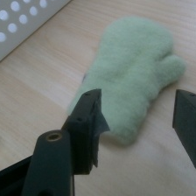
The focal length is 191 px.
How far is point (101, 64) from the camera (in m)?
0.164
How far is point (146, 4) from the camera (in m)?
0.232
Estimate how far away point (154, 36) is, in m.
0.178
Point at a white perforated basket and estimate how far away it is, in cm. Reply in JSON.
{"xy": [1, 22], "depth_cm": 18.1}
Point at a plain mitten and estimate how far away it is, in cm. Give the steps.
Pixel: (132, 83)
Opposite edges: (95, 57), (158, 95)
Size in the image = √((158 - 95)² + (95 - 57)²) = 74 px
Physical size ≈ 6.5 cm
Distance = focal length · physical size / size in the image = 191 · 6.5 / 74 = 16.8 cm
